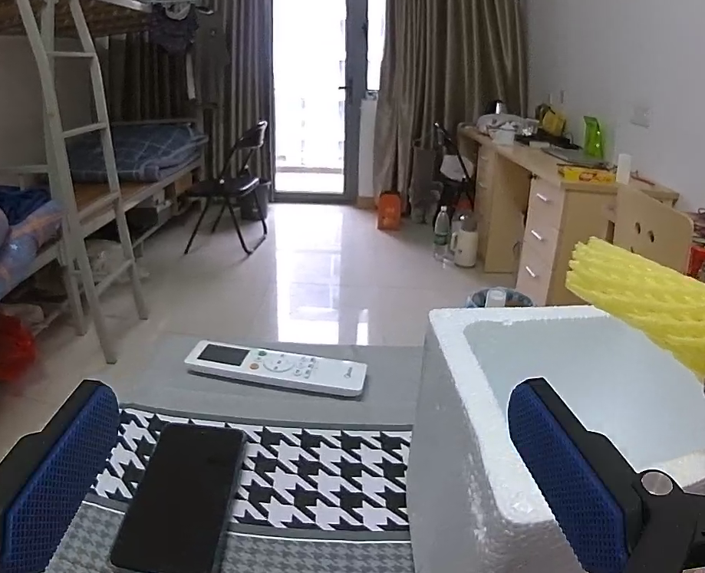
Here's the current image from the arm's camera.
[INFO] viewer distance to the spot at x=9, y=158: 231.7 cm
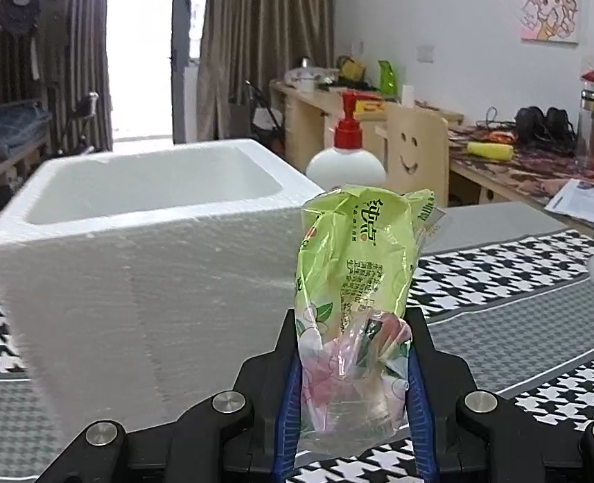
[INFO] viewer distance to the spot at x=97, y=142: 337.4 cm
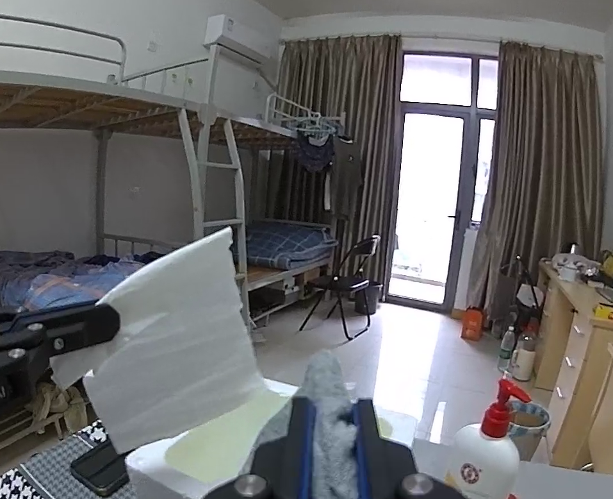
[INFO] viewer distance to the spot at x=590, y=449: 86.9 cm
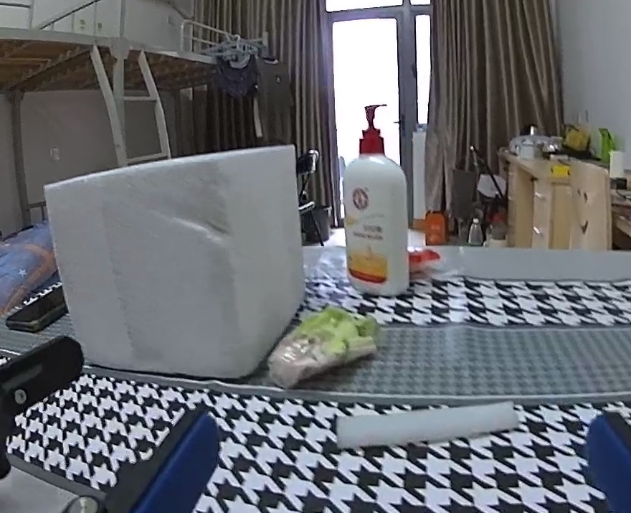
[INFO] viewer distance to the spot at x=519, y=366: 29.6 cm
